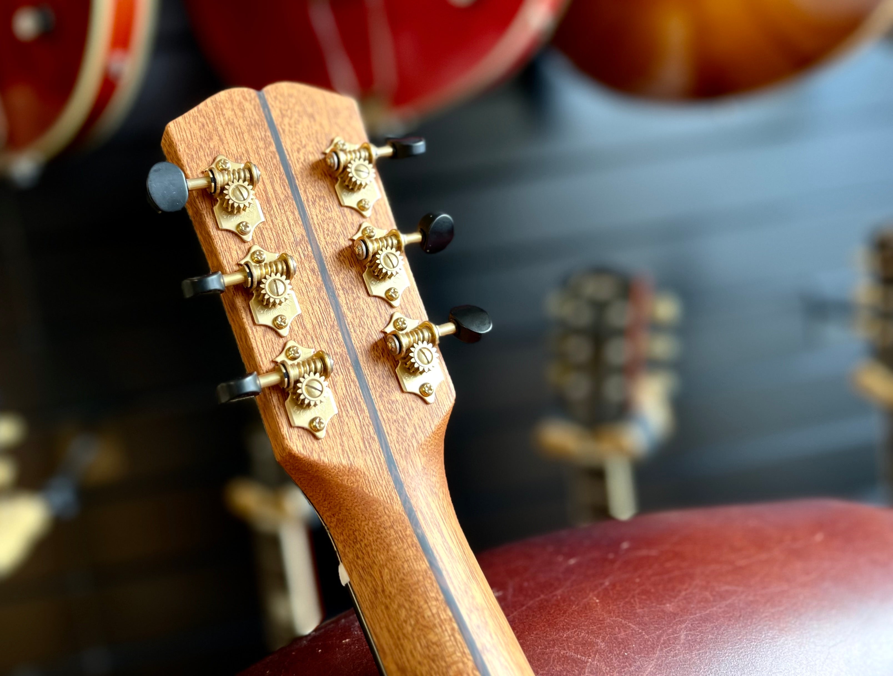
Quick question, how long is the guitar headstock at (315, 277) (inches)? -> 6.7 inches.
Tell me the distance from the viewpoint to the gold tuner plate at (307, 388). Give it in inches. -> That's 17.2 inches.
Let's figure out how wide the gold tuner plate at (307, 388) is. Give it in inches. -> I'd estimate 0.6 inches.
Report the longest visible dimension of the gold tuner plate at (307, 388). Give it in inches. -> Best guess, 1.6 inches.
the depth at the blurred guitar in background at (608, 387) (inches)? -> That's 39.3 inches.
